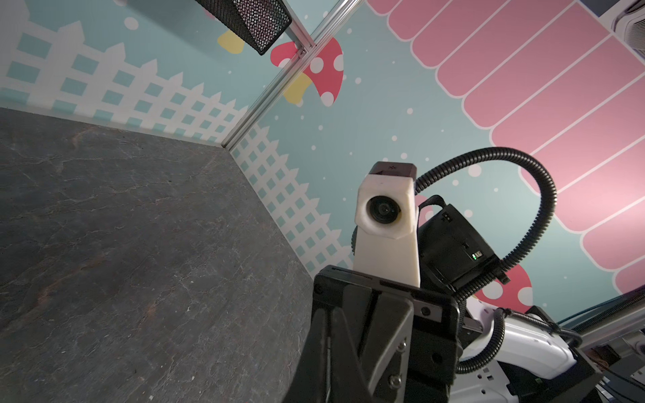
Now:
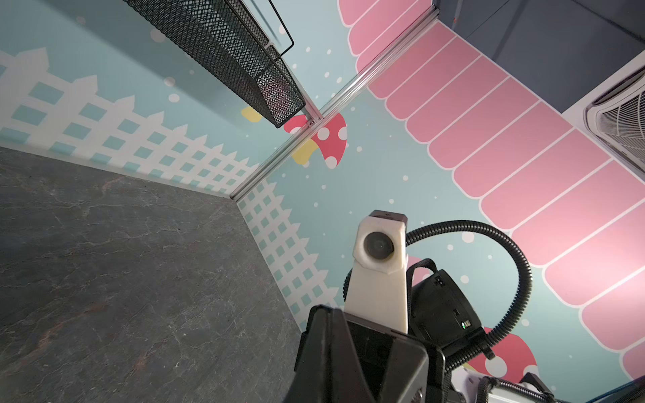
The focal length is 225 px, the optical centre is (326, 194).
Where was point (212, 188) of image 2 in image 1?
[200, 137]
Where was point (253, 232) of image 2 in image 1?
[251, 181]
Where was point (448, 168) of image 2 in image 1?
[458, 96]
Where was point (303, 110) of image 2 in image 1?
[291, 34]
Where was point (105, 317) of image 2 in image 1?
[106, 271]
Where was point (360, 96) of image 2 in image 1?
[357, 14]
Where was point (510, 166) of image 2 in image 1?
[528, 88]
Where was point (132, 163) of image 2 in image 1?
[103, 111]
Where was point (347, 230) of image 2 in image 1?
[348, 173]
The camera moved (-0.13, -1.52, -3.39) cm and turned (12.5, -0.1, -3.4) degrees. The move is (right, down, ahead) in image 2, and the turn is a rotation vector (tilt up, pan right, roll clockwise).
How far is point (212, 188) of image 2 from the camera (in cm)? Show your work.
In image 1: (200, 137)
Lens distortion: small
Without the rotation = (200, 137) rotated by (-12.5, 0.1, 3.4) degrees = (207, 180)
Shift in y = 180 - 188 = -8 px, too small to triangulate
Estimated depth ≈ 79.1 cm
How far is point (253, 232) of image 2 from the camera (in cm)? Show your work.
In image 1: (251, 181)
Lens distortion: small
Without the rotation = (251, 181) rotated by (-12.5, 0.1, 3.4) degrees = (250, 226)
Shift in y = 226 - 232 = -6 px, too small to triangulate
Estimated depth ≈ 86.4 cm
